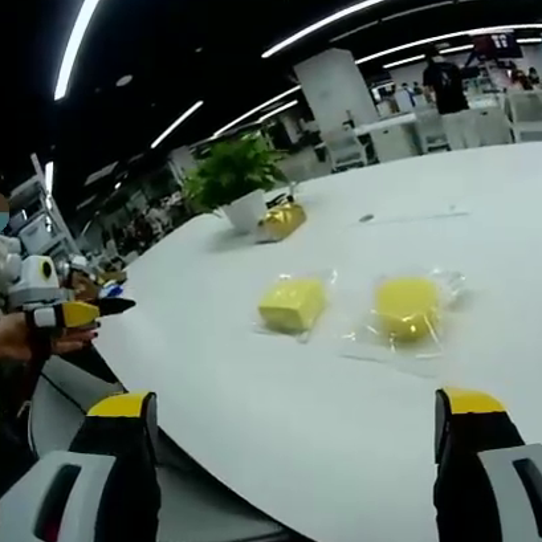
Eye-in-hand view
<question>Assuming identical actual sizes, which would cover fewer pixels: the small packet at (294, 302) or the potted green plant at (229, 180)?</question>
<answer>the potted green plant</answer>
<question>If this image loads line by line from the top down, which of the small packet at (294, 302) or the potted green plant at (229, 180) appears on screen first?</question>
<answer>the potted green plant</answer>
